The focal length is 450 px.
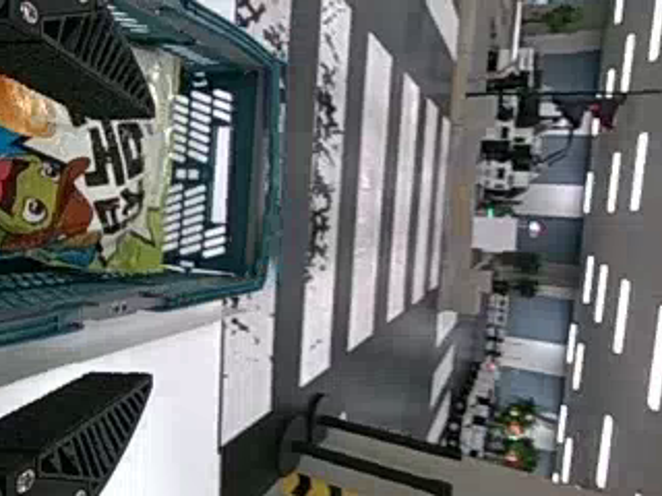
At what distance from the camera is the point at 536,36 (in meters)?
13.324

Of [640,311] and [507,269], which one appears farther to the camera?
[507,269]

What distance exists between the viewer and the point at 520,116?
907.2 centimetres

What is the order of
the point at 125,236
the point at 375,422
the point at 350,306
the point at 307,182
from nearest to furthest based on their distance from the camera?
the point at 125,236 → the point at 307,182 → the point at 350,306 → the point at 375,422

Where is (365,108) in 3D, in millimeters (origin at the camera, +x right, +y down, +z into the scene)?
(235, -973, 3120)

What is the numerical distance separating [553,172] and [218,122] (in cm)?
1497.4

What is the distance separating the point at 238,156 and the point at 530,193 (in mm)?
14927

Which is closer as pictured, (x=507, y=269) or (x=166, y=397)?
(x=166, y=397)

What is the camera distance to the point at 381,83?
336.7 cm

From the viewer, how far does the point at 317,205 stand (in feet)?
8.418

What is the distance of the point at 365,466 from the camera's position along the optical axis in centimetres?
228.6

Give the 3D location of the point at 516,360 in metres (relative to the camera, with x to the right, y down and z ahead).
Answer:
(5.841, 3.570, 14.285)

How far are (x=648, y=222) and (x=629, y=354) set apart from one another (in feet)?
6.499

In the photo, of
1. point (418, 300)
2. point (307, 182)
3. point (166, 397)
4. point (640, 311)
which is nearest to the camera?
point (166, 397)

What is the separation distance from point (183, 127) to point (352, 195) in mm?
2666

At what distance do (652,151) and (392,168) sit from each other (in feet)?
16.827

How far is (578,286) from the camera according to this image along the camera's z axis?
13.310 m

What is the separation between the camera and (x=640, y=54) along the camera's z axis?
8.023 meters

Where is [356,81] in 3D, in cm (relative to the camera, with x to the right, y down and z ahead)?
(16.6, -108.7, 292.0)

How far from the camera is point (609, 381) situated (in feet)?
25.584

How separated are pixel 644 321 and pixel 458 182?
123.65 inches

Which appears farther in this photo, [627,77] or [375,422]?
[627,77]

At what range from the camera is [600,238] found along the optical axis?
10.302 meters
